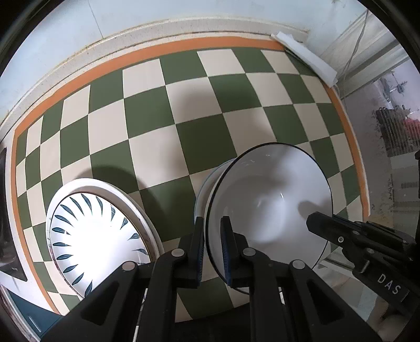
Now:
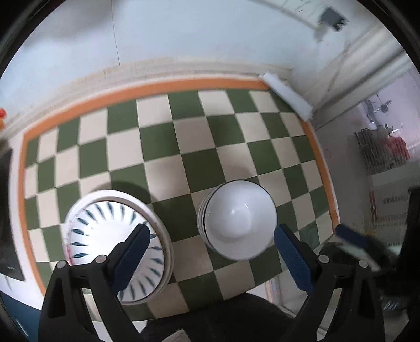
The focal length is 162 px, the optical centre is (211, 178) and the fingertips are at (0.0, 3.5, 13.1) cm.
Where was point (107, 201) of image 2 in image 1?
[81, 192]
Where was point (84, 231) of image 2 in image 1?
[65, 229]
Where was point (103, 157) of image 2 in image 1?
[85, 139]
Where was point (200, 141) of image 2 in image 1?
[201, 106]
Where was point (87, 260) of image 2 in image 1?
[72, 262]
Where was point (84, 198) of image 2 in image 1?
[60, 191]
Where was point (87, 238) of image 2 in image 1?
[69, 237]
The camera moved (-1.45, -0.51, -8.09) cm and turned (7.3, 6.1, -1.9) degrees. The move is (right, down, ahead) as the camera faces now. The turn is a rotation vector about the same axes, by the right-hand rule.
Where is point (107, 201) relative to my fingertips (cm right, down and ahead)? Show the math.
Same point in image 1: (81, 192)
Lens distortion: too large to triangulate
Estimated depth ≈ 21.0 cm
Right of the camera ≈ -16.1 cm
Down from the camera ≈ 3.4 cm
Offset = (right, down, depth) - fingertips = (-16.1, 3.4, 21.0) - (0.0, 3.5, 13.1) = (-16.1, -0.1, 7.9) cm
Between the fingers? no
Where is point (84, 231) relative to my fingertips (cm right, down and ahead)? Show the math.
Same point in image 1: (65, 229)
Lens distortion: too large to triangulate
Estimated depth ≈ 20.2 cm
Right of the camera ≈ -21.7 cm
Down from the camera ≈ 9.0 cm
Offset = (right, down, depth) - fingertips = (-21.7, 9.0, 20.2) - (0.0, 3.5, 13.1) = (-21.7, 5.5, 7.1) cm
Between the fingers? no
